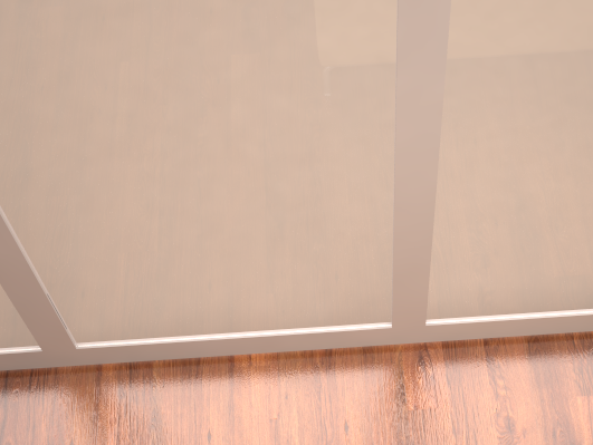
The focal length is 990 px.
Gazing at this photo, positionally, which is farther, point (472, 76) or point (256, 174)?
point (256, 174)

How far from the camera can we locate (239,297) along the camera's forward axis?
8.87ft

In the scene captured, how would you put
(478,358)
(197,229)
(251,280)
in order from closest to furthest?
(197,229) → (251,280) → (478,358)

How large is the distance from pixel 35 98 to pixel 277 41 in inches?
20.1

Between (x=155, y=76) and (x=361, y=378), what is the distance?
1222 millimetres

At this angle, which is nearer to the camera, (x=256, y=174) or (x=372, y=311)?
(x=256, y=174)

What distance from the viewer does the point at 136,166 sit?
2262mm

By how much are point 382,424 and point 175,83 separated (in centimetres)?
123

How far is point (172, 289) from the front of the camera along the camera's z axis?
2.66m

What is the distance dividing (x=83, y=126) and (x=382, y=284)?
36.6 inches

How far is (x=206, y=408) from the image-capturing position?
2875mm

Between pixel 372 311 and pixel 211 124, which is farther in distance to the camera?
pixel 372 311

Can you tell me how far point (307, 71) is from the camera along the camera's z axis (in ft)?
6.71

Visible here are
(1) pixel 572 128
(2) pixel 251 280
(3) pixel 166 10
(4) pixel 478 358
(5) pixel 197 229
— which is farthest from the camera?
(4) pixel 478 358

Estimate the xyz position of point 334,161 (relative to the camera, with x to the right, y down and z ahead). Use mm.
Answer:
(86, -135, 2264)

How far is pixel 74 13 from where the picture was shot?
1918mm

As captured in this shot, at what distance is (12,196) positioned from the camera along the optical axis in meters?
2.34

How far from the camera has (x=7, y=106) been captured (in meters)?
2.10

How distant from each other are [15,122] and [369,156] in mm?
756

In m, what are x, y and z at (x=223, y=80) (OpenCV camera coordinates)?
(-0.14, -0.28, 2.06)

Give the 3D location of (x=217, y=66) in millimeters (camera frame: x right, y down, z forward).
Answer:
(-154, -302, 2029)

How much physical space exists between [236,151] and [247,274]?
488 mm

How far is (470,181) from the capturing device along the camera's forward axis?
2.33 metres
